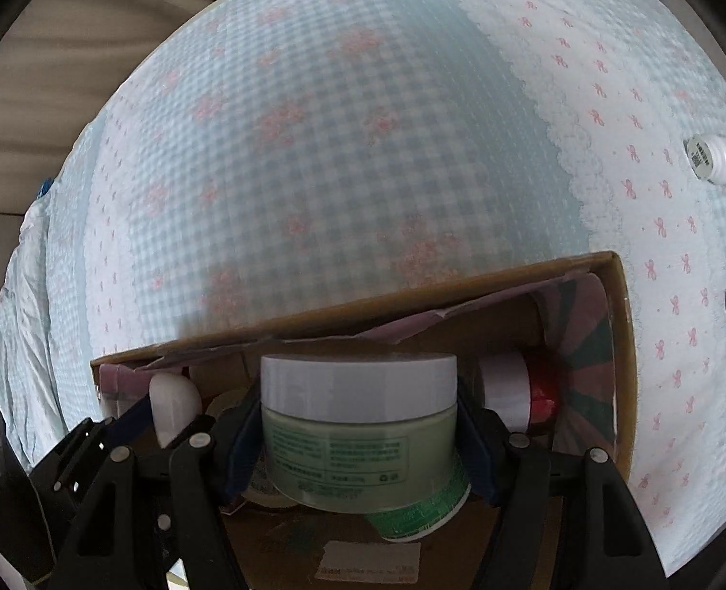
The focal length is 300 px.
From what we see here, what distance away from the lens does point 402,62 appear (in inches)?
7.19

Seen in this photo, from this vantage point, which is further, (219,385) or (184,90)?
(184,90)

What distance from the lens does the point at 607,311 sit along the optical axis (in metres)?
0.08

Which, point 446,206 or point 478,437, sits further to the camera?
point 446,206

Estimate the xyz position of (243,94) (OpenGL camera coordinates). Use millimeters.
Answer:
(-116, 201, -224)

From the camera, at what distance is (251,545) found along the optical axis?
149 millimetres

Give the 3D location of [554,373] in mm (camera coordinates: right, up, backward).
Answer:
(99, -39, -124)

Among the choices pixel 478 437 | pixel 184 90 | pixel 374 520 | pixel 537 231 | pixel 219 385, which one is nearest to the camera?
pixel 478 437

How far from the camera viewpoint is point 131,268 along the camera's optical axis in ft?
0.87

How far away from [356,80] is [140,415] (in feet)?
0.96

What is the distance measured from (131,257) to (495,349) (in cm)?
37.5

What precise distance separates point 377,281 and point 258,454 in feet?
0.43

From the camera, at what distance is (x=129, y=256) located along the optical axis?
0.872 feet

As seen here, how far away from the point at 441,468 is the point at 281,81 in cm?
30.3

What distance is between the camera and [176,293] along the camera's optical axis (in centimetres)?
24.0

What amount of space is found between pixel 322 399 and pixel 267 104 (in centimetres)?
25.7

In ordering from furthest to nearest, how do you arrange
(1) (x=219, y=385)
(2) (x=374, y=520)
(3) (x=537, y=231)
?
(1) (x=219, y=385)
(3) (x=537, y=231)
(2) (x=374, y=520)

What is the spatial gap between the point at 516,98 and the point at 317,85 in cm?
16.0

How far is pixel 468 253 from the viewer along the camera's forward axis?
0.18 metres

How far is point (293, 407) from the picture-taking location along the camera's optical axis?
0.248 feet

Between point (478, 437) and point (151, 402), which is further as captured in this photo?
point (151, 402)

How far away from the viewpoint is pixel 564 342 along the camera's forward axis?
123 millimetres

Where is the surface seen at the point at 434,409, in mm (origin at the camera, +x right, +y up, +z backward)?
(21, -33, -79)
